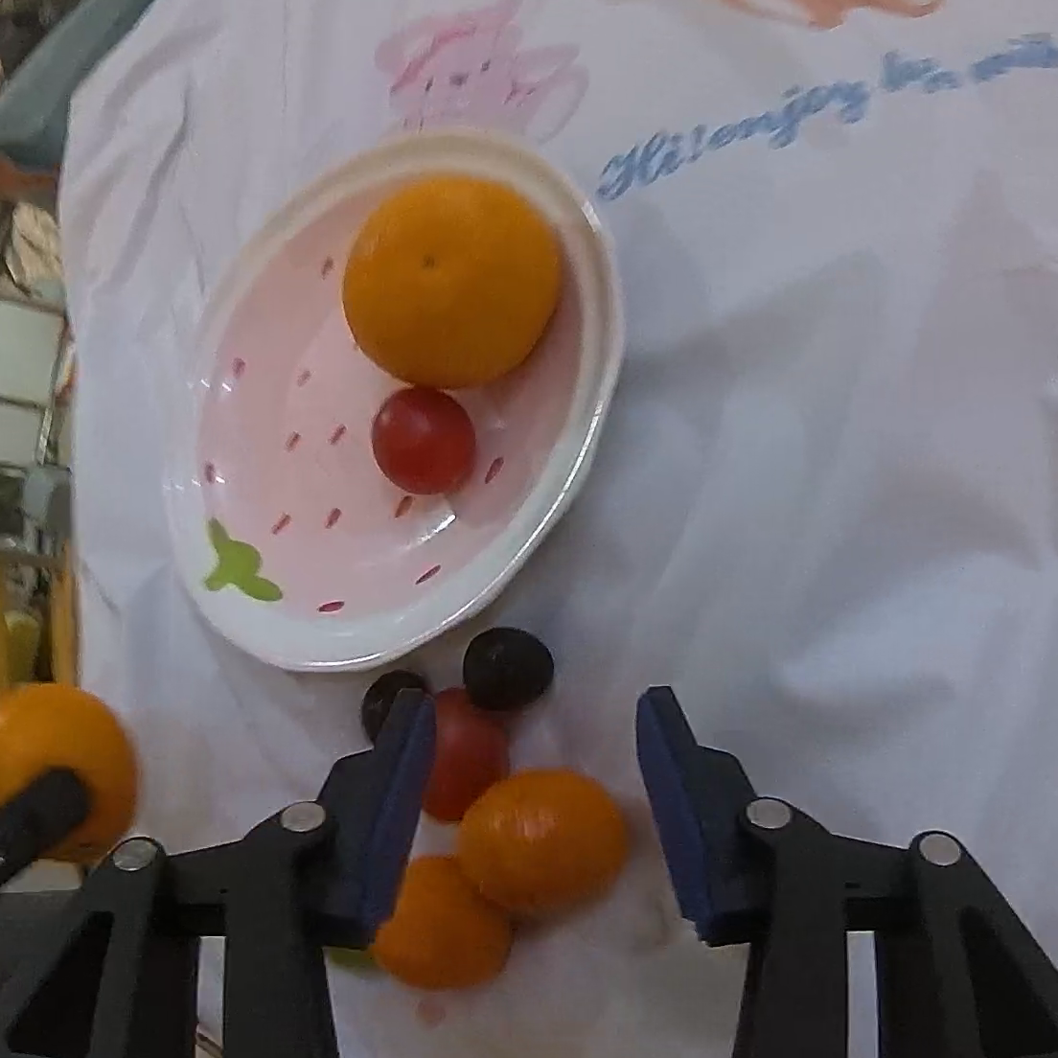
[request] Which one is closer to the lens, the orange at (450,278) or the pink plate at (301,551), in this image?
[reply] orange
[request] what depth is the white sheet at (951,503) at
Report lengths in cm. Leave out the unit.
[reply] 11
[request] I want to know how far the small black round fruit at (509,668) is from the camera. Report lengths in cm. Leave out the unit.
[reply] 16
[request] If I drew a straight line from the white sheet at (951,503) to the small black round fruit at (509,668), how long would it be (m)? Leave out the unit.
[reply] 0.12
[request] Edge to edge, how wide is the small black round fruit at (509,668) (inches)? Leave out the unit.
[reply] 1
